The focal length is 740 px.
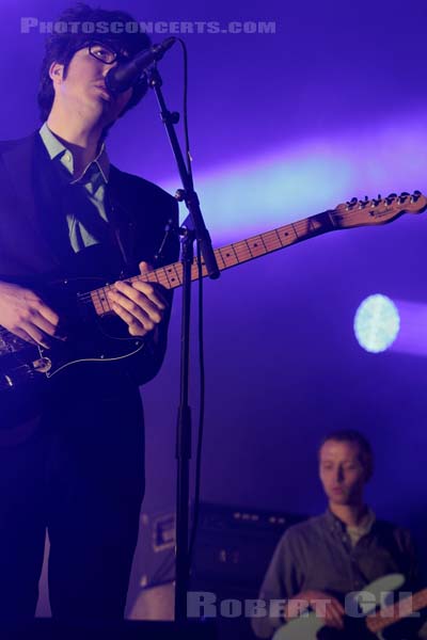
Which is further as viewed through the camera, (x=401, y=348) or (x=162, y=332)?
(x=401, y=348)

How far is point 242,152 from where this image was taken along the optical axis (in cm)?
329

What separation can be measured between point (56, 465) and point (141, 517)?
89 cm

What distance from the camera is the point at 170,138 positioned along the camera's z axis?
2.15m

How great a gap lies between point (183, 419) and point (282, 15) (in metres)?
2.12

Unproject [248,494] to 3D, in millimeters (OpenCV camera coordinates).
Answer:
(156, 785, 3328)

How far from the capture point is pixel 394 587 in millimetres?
2943

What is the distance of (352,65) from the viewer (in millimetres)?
3287

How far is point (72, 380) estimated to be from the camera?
2.53 m

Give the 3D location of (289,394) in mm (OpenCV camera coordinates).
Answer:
(347, 338, 3365)

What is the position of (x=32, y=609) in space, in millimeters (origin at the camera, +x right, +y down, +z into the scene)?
(-603, 966, 2465)

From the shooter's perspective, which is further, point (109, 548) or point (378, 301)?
point (378, 301)

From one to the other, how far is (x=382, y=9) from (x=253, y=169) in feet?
3.03

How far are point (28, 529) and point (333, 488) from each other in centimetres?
132

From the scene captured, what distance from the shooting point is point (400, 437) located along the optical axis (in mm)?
3311

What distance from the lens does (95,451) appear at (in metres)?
2.61

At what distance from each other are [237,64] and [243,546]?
2.08 m

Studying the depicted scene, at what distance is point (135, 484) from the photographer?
2.63 metres

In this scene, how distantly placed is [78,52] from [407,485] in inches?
91.0

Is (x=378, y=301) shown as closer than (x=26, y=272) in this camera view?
No

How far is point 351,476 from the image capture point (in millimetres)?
3148
